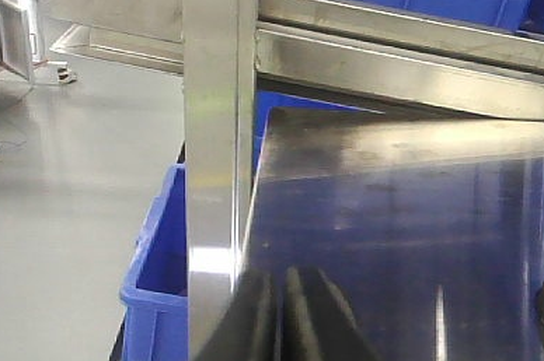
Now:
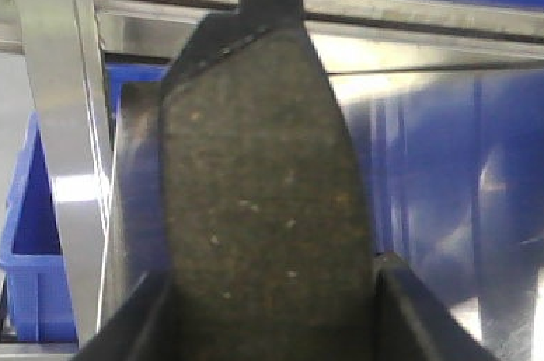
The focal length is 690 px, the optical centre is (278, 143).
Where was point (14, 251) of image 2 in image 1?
[139, 285]
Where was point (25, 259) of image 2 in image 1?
[149, 295]
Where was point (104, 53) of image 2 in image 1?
[258, 75]
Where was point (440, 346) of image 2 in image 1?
on the gripper
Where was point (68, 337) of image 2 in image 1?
out of view
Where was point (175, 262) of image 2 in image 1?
on the gripper
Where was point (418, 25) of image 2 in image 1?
out of view
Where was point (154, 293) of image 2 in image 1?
on the gripper
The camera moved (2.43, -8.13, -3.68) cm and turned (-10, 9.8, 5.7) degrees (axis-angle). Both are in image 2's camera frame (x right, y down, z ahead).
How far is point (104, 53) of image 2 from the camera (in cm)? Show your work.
Same point in image 1: (258, 75)
Lens distortion: small
Corrected for the turn = (258, 75) rotated by (10, -9.8, -5.7) degrees = (122, -44)
Parallax in y = -44 - 53 = -97 px
Pixels from centre = -44 - 143 = -187 px
Depth = (focal length * move down - pixels from centre * move ahead) / parallax = (690 * (-8.13) - (-187) * (-3.68)) / (-97) = (-5609.7 - 688.16) / (-97) = -6297.86 / (-97) = 64.9 cm
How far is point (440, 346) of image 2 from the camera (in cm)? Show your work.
Same point in image 1: it moves with the camera, so can't triangulate
Depth by eye ~ 9.0 cm
